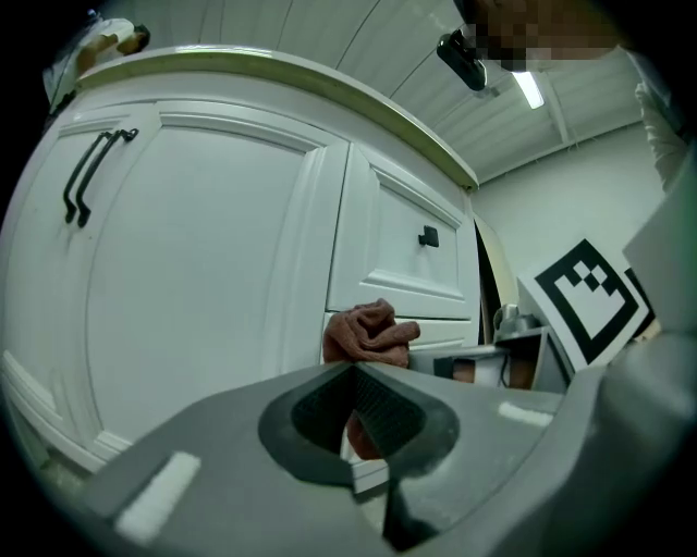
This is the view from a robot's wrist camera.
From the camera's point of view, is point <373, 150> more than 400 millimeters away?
Nope.
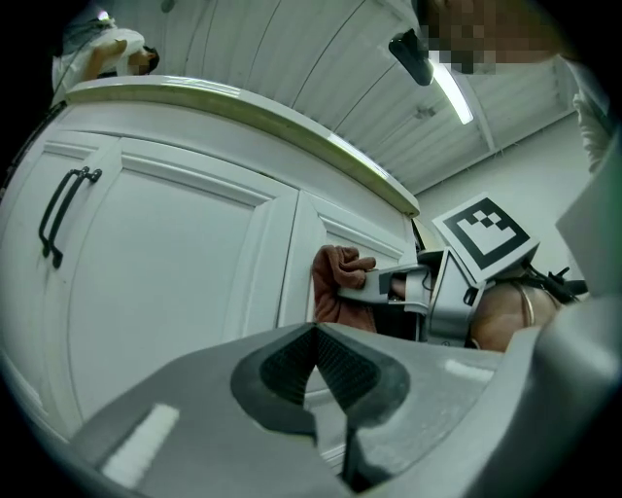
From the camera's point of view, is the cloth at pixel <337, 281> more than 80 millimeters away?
Yep.
